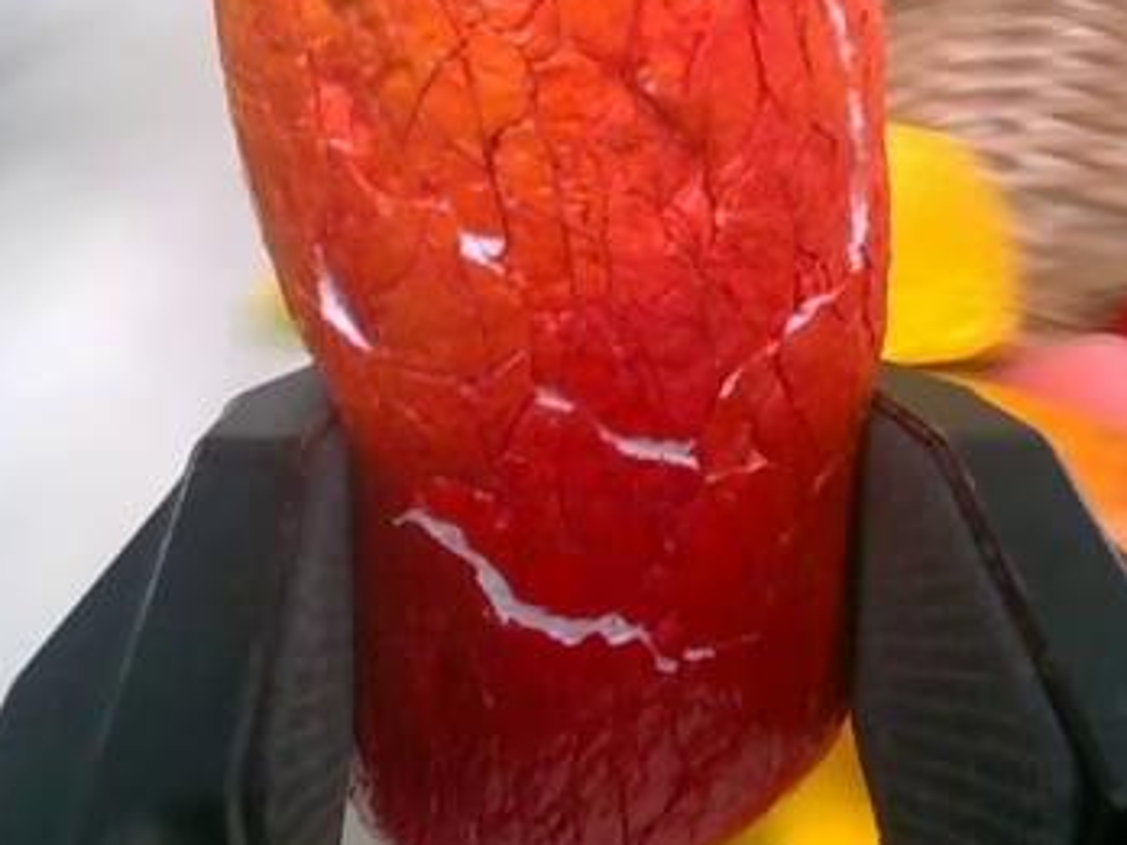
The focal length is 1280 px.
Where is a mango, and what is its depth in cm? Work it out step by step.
Location: (555, 199)
Edge pixels: (259, 223), (881, 160)
Span in pixels = sqrt((881 - 259)^2 + (223 - 160)^2) = 625 px
True span ≈ 3.8 cm
Depth = focal length * true span / span in pixels = 1280 * 3.8 / 625 = 7.8 cm
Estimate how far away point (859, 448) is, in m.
0.083
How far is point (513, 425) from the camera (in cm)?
7.5
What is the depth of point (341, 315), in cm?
7.6
